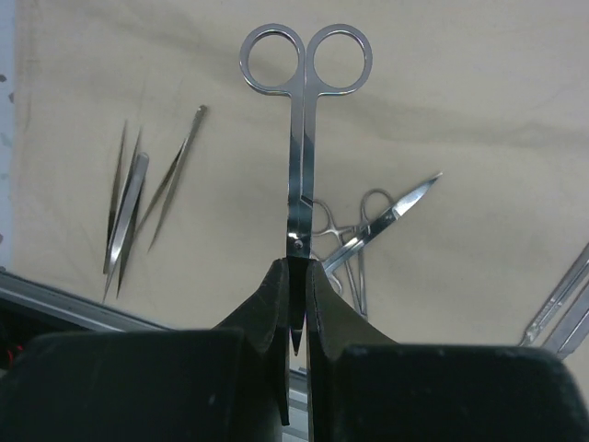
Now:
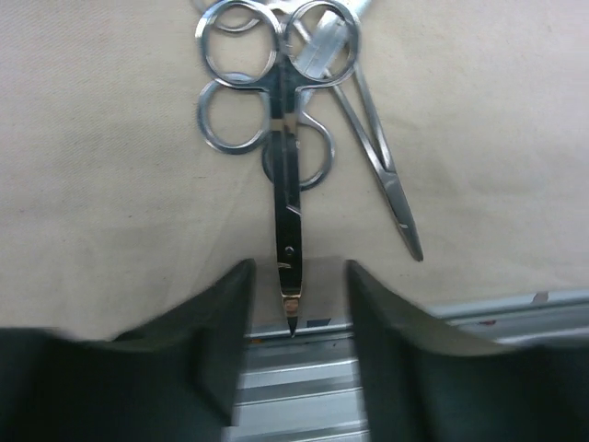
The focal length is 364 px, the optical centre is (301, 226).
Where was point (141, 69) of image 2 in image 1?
[269, 239]
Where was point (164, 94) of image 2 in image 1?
[274, 251]
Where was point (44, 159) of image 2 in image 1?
[219, 257]
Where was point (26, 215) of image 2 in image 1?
[202, 274]
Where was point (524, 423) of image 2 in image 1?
on the gripper
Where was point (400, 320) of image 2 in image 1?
on the gripper
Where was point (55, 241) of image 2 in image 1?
[208, 288]
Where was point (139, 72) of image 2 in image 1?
[268, 240]
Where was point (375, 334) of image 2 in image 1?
on the gripper
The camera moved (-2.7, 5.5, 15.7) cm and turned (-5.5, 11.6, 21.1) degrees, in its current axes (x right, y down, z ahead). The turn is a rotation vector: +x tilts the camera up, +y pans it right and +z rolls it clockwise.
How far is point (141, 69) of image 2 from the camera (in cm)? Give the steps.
Same point in image 1: (269, 239)
Lens distortion: small
Corrected for the turn = (269, 239) rotated by (5.5, -11.6, -21.1) degrees = (195, 229)
Shift in y = 229 - 69 = 160 px
Pixels from centre = 229 - 226 = 3 px
Depth = (focal length * move down - pixels from centre * move ahead) / shift = (364 * 5.5 - 3 * 15.7) / 160 = (2002 - 47.1) / 160 = 1954.9 / 160 = 12.2 cm
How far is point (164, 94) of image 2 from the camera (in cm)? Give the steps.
Same point in image 1: (274, 251)
Lens distortion: small
Corrected for the turn = (274, 251) rotated by (5.5, -11.6, -21.1) degrees = (204, 239)
Shift in y = 239 - 94 = 145 px
Pixels from centre = 239 - 226 = 13 px
Depth = (focal length * move down - pixels from centre * move ahead) / shift = (364 * 5.5 - 13 * 15.7) / 145 = (2002 - 204.1) / 145 = 1797.9 / 145 = 12.4 cm
